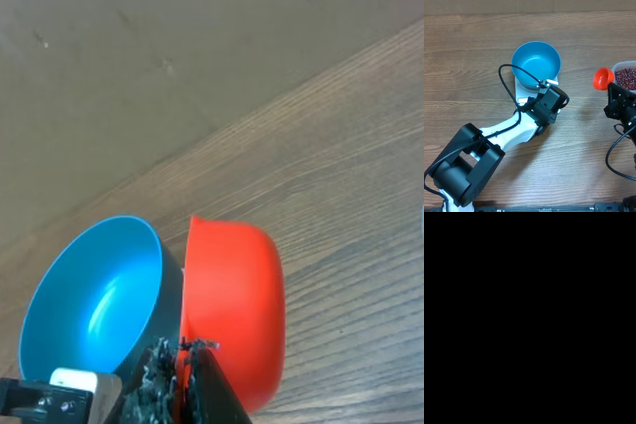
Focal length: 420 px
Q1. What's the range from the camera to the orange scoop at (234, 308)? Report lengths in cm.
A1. 10.5

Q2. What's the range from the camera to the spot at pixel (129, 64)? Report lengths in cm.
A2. 49.6

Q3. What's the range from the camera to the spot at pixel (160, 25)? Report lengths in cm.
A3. 46.5

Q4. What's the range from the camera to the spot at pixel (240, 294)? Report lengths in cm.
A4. 10.6

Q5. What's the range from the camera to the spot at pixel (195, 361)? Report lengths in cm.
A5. 8.3

